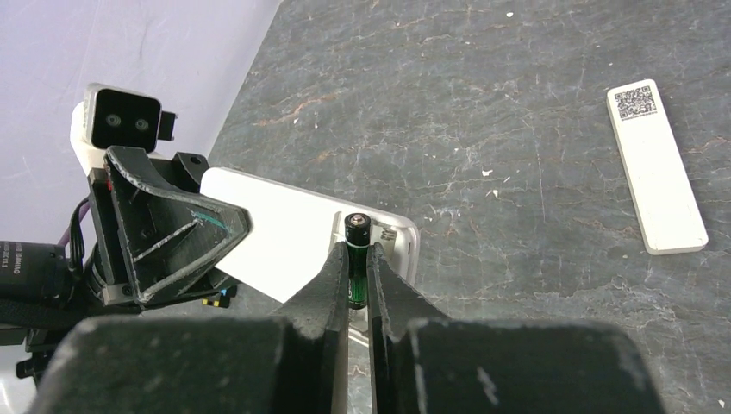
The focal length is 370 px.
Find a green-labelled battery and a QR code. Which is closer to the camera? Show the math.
Green-labelled battery: at (356, 220), depth ~ 13.4 cm
QR code: at (635, 101), depth ~ 31.7 cm
Depths: 13.4 < 31.7
Closer: green-labelled battery
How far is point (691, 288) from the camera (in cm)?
27.5
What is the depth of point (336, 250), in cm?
13.4
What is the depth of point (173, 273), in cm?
20.8
